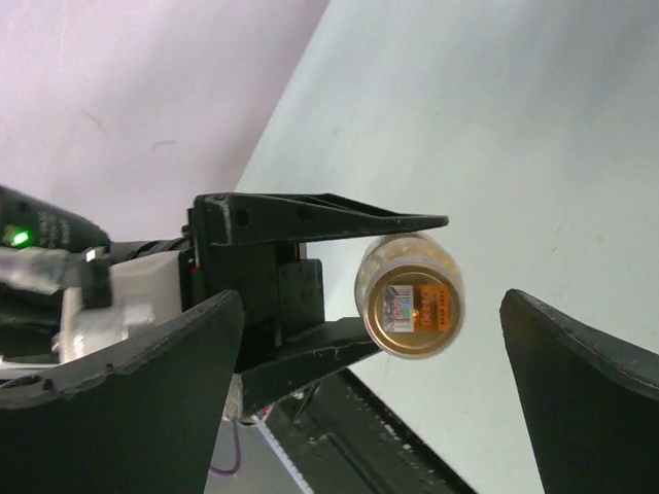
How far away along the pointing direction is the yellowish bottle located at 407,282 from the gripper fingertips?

0.016 meters

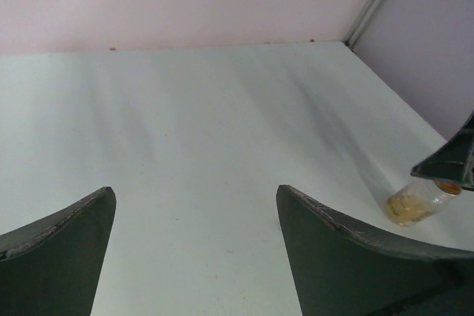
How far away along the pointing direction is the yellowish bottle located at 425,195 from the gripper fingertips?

0.131 meters

